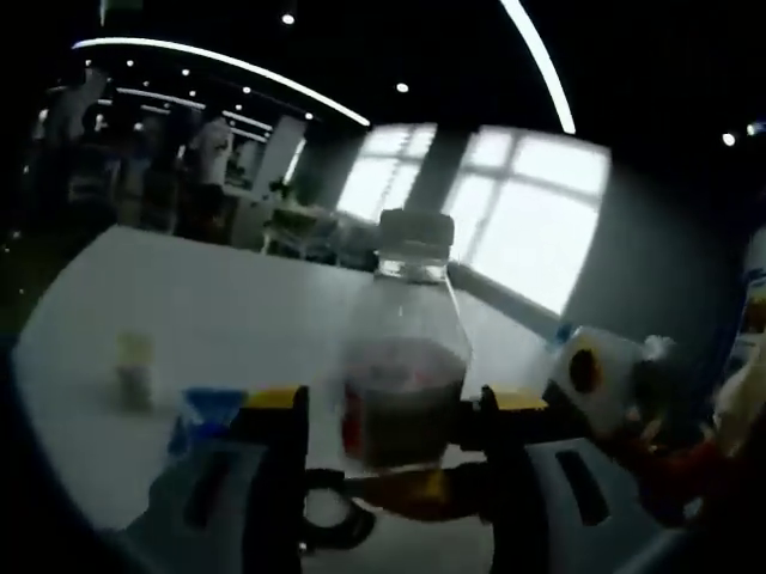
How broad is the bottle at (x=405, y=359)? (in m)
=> It measures about 0.046 metres.
